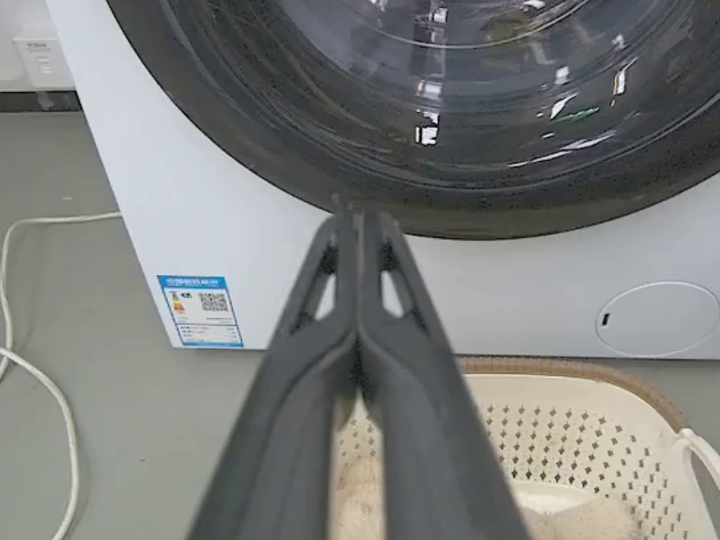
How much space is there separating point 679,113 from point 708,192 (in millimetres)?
122

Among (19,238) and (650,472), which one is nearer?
(650,472)

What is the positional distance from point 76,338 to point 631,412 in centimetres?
61.3

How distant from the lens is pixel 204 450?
67.2 cm

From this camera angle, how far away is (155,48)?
1.428 ft

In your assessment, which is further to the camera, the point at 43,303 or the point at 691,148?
the point at 43,303

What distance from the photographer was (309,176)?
0.494 m

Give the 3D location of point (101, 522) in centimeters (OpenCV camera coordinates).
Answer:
(-23.8, 23.1, 63.1)

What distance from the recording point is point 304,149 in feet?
1.572

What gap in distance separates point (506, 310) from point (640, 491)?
0.191 meters

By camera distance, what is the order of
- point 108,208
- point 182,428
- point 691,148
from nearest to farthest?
point 691,148, point 182,428, point 108,208

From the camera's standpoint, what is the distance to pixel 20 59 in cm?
112.6

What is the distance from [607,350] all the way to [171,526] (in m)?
0.451

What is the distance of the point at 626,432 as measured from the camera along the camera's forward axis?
526mm

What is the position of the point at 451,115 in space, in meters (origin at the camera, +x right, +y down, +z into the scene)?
(0.069, -0.117, 0.483)

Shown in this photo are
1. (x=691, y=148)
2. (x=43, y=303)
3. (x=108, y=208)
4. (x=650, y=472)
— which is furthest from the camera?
(x=108, y=208)

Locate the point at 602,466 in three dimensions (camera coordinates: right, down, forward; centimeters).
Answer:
(20.2, 16.3, 55.7)

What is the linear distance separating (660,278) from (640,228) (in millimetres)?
69

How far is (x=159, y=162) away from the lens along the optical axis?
21.49 inches

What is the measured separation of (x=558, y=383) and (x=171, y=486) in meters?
0.377

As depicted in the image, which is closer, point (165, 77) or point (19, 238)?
point (165, 77)

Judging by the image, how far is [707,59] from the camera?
0.398 meters

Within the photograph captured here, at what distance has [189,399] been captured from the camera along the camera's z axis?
0.715 metres
